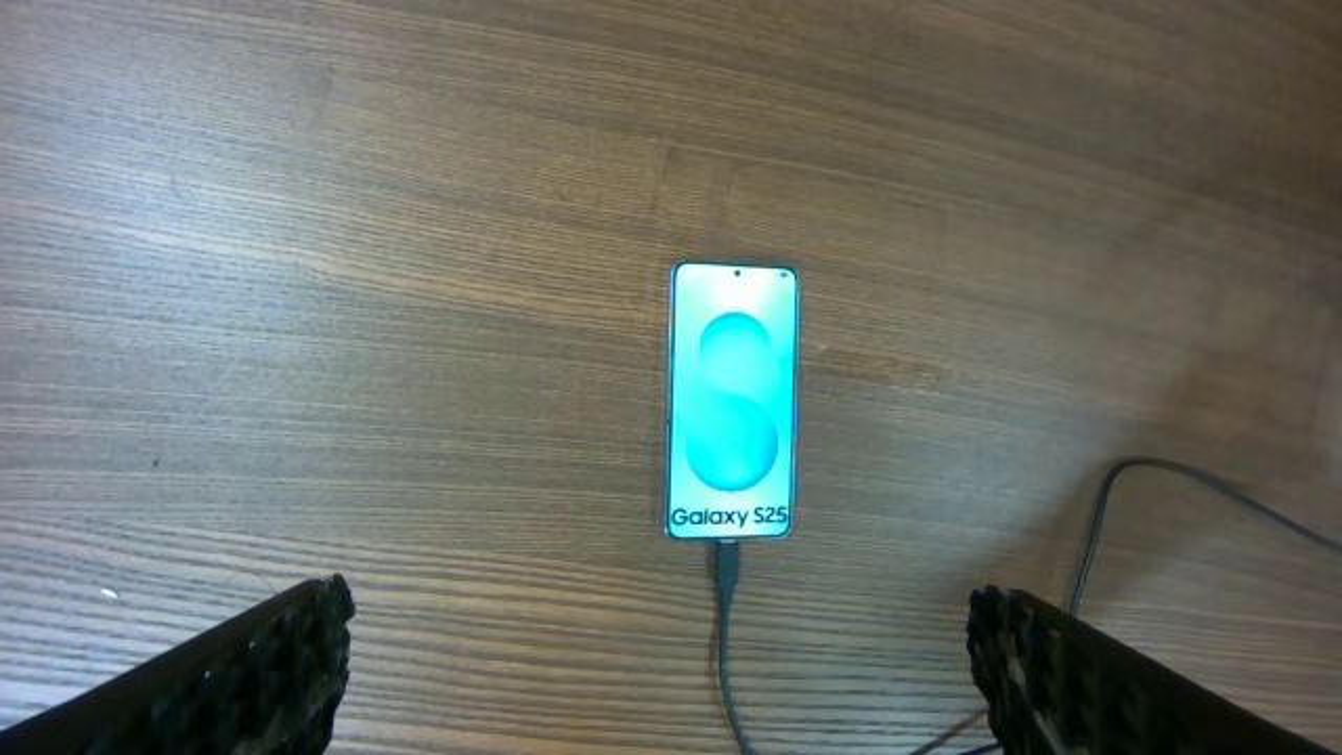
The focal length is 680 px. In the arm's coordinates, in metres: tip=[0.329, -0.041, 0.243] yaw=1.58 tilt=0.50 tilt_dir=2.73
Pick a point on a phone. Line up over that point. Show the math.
Phone: pixel (734, 300)
Where the gripper would land: (558, 445)
Gap right in the image ≈ 0.090 m
Gap up in the image ≈ 0.076 m
Image right, in the arm's axes = (cos(yaw), sin(yaw)) = (cos(1.58), sin(1.58)) = (-0.009, 1.000)
Image up, in the arm's axes = (-sin(yaw), cos(yaw)) = (-1.000, -0.009)
Move = gap right · image right + gap up · image up = 0.090 · (-0.009, 1.000) + 0.076 · (-1.000, -0.009) = (-0.077, 0.089) m
Goal = tip + move = (0.329, -0.041) + (-0.077, 0.089) = (0.252, 0.048) m
Length of the move = √((-0.077)² + 0.089²) = 0.118 m
Lined up already (within 0.02 m)? 0.118 ≥ 0.02, so no
